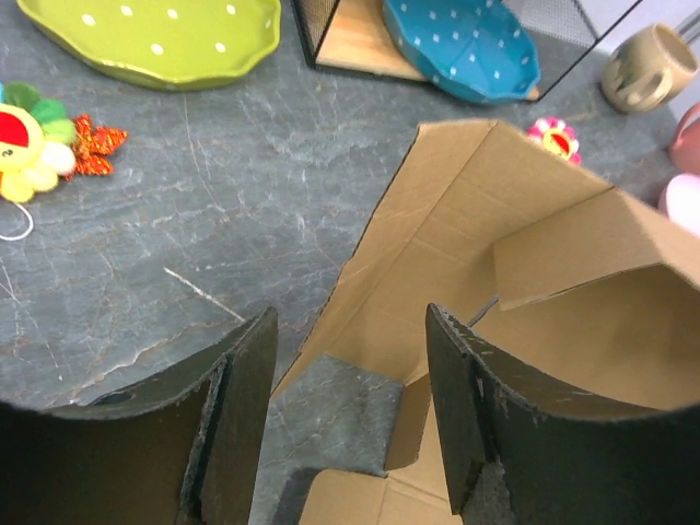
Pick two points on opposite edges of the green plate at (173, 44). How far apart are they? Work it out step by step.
Physical size: about 15.1 cm
Edges: (60, 45), (277, 45)
Size in pixels = 277 - 60 = 217 px
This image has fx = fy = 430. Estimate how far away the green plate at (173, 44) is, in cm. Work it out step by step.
Distance from the camera = focal length * physical size / size in pixels = 430 * 15.1 / 217 = 29.9 cm
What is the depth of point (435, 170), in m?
0.165
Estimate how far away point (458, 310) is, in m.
0.241
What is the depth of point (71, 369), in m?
0.224
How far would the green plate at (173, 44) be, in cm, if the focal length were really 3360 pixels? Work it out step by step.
Distance from the camera = focal length * physical size / size in pixels = 3360 * 15.1 / 217 = 233.8 cm
